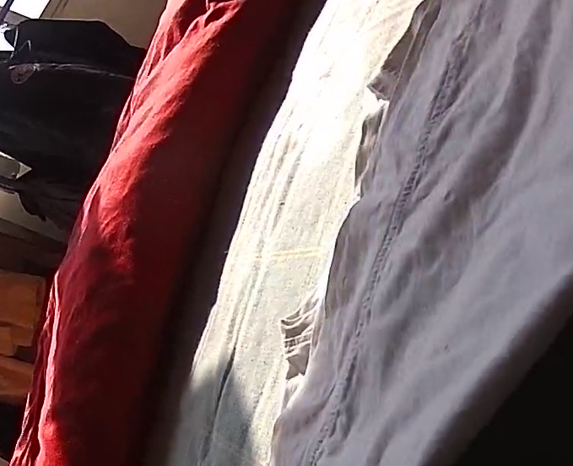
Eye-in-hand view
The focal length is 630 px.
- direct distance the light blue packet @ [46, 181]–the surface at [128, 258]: Not visible
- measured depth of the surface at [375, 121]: 427 mm
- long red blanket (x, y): [139, 229]
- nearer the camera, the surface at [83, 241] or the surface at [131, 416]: The surface at [131, 416]
